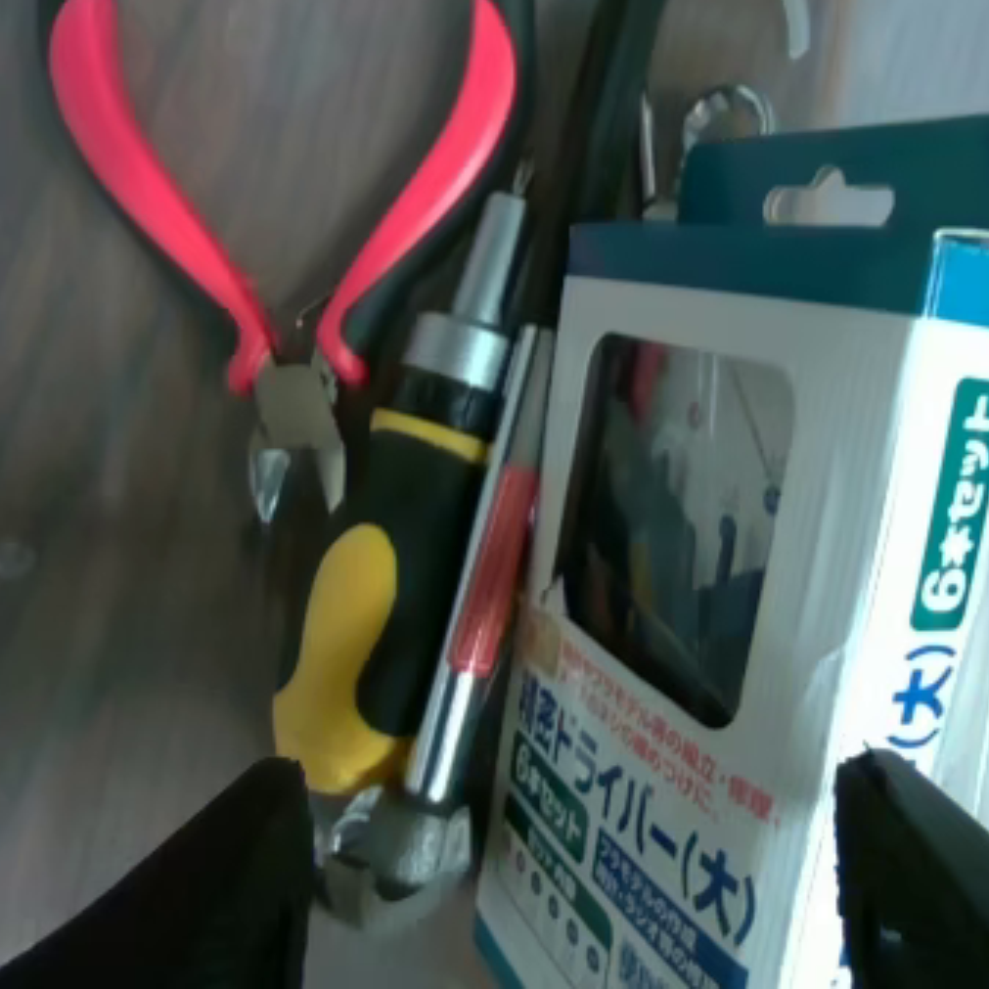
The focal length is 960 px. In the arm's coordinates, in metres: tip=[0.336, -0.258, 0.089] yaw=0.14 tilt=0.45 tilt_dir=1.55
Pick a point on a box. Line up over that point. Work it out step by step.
Box: pixel (752, 682)
Going straight down, the gripper lands at: (569, 625)
Error right in the picture: about 0.019 m
Error up in the picture: about 0.008 m (measured parallel to the ground, though from here the point appears below the landing spot)
Picture right, in the arm's axes = (cos(yaw), sin(yaw)) = (cos(0.14), sin(0.14)) = (0.990, 0.140)
Picture up, in the arm's axes = (-sin(yaw), cos(yaw)) = (-0.140, 0.990)
Move = error right * picture right + error up * picture up = 0.019 * (0.990, 0.140) + 0.008 * (-0.140, 0.990) = (0.018, 0.011) m
Goal = tip + move = (0.336, -0.258) + (0.018, 0.011) = (0.354, -0.247) m
Distance to move = sqrt(0.018^2 + 0.011^2) = 0.021 m
Lined up already (within 0.02 m)? 0.021 >= 0.02, so no
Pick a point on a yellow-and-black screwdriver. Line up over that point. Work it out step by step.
Yellow-and-black screwdriver: pixel (380, 597)
Going straight down, the gripper lands at: (569, 625)
Error right in the picture: about -0.031 m
Error up in the picture: about 0.012 m
Picture right, in the arm's axes = (cos(yaw), sin(yaw)) = (cos(0.14), sin(0.14)) = (0.990, 0.140)
Picture up, in the arm's axes = (-sin(yaw), cos(yaw)) = (-0.140, 0.990)
Move = error right * picture right + error up * picture up = -0.031 * (0.990, 0.140) + 0.012 * (-0.140, 0.990) = (-0.032, 0.008) m
Goal = tip + move = (0.336, -0.258) + (-0.032, 0.008) = (0.304, -0.250) m
Distance to move = sqrt((-0.032)^2 + 0.008^2) = 0.033 m
Lined up already (within 0.02 m)? 0.033 >= 0.02, so no
